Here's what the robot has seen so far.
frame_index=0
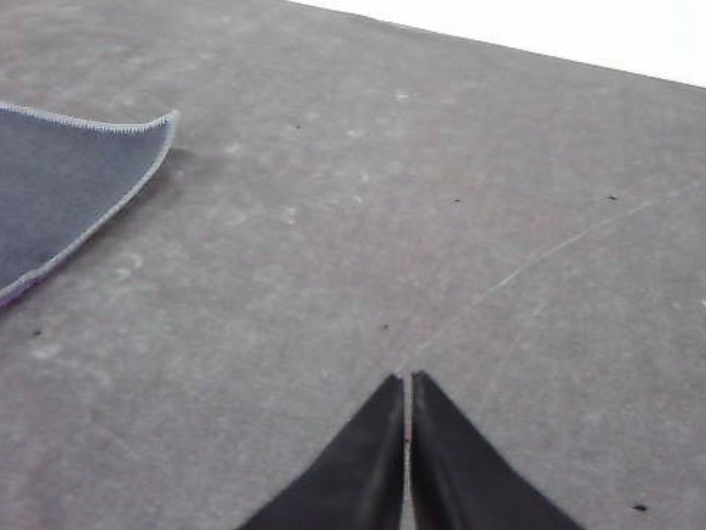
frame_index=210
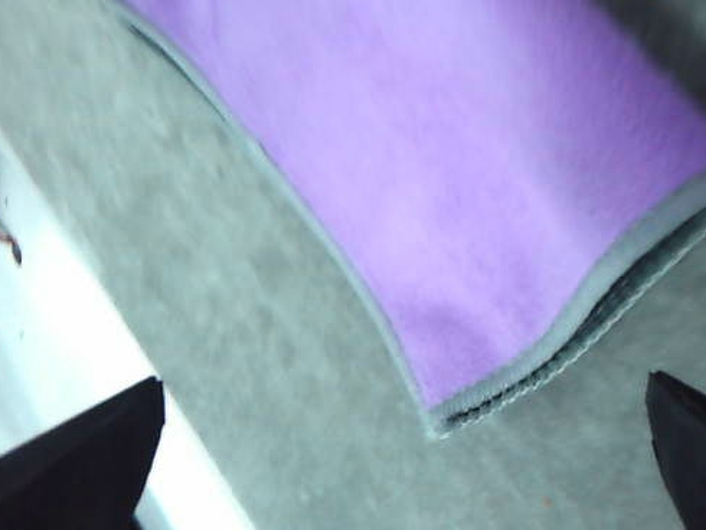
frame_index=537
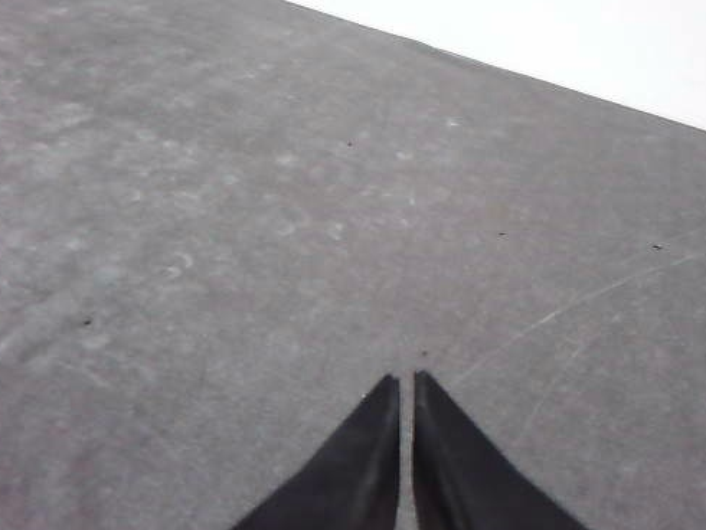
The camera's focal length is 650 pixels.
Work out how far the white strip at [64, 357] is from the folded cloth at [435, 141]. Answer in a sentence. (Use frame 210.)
That's roughly 38.2 cm.
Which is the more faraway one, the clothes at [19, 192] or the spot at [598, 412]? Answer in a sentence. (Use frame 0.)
The clothes at [19, 192] lies farther out.
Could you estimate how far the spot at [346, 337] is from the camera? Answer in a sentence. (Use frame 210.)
It's about 24.8 cm away.
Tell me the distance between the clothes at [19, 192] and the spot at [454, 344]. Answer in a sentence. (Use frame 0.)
It's about 24.4 cm.
